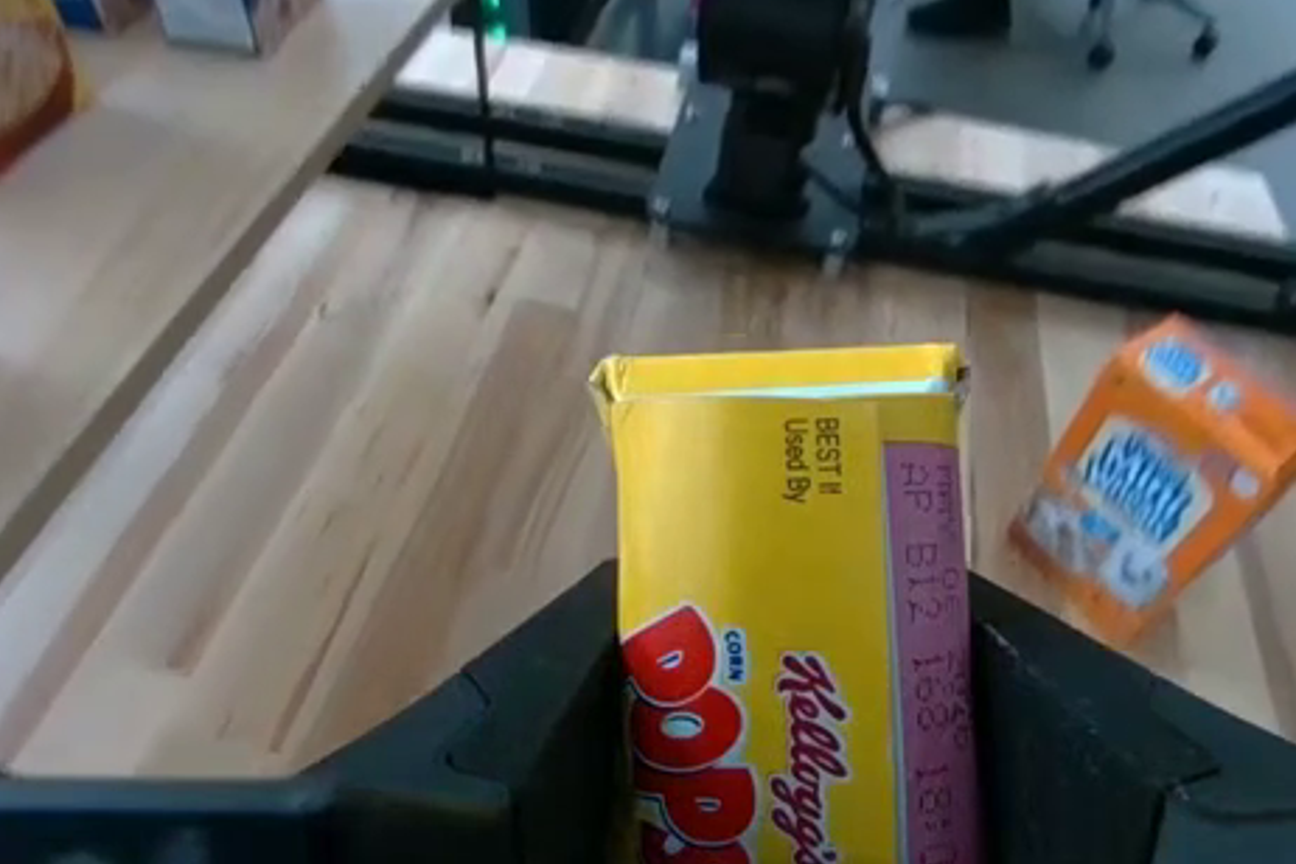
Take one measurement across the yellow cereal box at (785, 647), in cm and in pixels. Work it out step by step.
Physical size ≈ 3.1 cm
Edges: (625, 651), (967, 643)
Size in the image = √((967 − 625)² + (651 − 643)²) = 342 px
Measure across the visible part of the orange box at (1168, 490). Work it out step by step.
Physical size ≈ 7.5 cm
Edges: (1083, 407), (1227, 548)
Size in the image = √((1227 − 1083)² + (548 − 407)²) = 202 px
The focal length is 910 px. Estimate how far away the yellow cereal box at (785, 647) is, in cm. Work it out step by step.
Distance from the camera = focal length × physical size / size in the image = 910 × 3.1 / 342 = 8.2 cm
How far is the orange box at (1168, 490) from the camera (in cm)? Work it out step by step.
Distance from the camera = focal length × physical size / size in the image = 910 × 7.5 / 202 = 33.8 cm
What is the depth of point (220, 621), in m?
0.371
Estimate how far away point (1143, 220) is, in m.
0.581
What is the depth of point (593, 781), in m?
0.076
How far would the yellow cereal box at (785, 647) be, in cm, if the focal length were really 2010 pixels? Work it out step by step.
Distance from the camera = focal length × physical size / size in the image = 2010 × 3.1 / 342 = 18.2 cm
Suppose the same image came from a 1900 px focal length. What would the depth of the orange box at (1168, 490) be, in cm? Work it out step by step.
Distance from the camera = focal length × physical size / size in the image = 1900 × 7.5 / 202 = 70.5 cm
